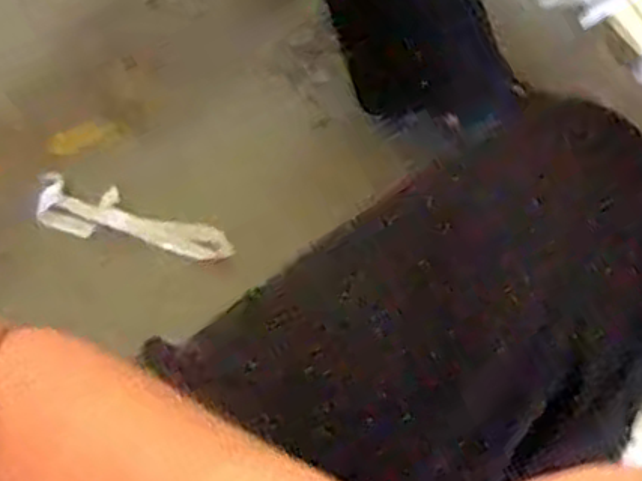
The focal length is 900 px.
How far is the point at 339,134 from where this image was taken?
1.055 m

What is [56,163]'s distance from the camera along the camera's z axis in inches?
42.71

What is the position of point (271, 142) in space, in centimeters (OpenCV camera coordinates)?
(-4.9, -11.7, 108.2)

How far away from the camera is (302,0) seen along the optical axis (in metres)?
1.085

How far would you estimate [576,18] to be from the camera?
1016 mm

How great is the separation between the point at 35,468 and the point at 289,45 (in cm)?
81.0

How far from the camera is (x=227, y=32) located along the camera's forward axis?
1133 mm

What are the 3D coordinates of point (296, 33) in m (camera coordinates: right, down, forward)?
(-0.022, -0.247, 1.085)

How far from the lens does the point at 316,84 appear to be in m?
1.071

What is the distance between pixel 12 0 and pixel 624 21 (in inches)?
40.34

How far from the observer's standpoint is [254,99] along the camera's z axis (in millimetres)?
1096

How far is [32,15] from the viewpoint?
1.255 meters

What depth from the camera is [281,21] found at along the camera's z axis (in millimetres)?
1096

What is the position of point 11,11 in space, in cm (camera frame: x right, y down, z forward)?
(-38.3, -30.2, 126.3)
